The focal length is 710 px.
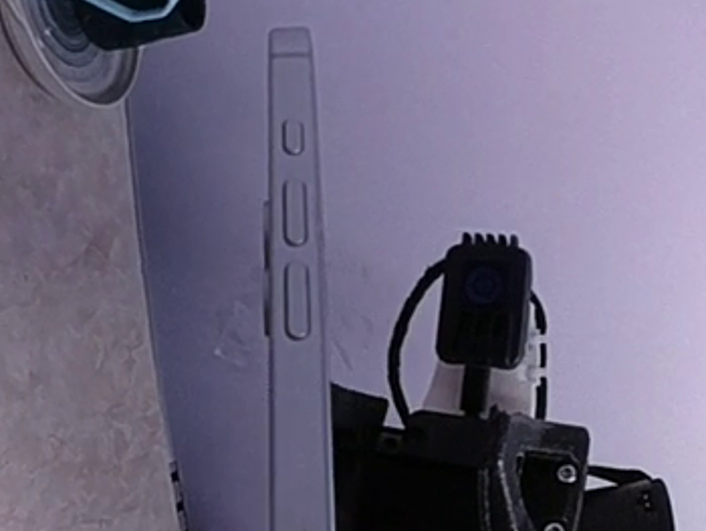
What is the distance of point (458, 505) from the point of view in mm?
231

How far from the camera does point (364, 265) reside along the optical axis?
2.129 feet

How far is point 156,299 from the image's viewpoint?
2.265 ft

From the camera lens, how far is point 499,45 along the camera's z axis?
62.4 centimetres

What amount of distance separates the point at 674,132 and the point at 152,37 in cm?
45.9

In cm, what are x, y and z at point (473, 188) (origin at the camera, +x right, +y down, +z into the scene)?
(10.7, -6.8, 62.9)

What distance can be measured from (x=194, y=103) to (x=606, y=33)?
403mm

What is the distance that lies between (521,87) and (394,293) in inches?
8.61

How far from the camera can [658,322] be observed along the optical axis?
1.941ft

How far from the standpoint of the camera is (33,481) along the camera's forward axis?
415mm

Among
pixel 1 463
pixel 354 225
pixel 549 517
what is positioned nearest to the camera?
pixel 549 517

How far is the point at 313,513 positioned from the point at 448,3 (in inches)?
24.62

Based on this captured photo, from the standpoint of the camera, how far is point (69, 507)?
0.449m

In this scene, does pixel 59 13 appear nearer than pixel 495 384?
No

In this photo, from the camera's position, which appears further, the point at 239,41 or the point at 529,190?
the point at 239,41

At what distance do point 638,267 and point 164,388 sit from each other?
18.25 inches

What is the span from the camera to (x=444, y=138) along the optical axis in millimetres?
634

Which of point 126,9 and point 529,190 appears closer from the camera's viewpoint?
point 126,9

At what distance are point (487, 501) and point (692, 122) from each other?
0.505 m

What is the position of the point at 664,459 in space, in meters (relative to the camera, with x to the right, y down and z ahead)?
(0.283, 0.174, 0.587)

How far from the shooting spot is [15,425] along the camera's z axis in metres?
0.410

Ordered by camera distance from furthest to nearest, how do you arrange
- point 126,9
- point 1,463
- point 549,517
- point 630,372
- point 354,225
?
point 354,225 → point 630,372 → point 126,9 → point 1,463 → point 549,517

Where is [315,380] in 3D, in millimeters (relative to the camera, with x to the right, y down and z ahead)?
(-4, 14, 86)
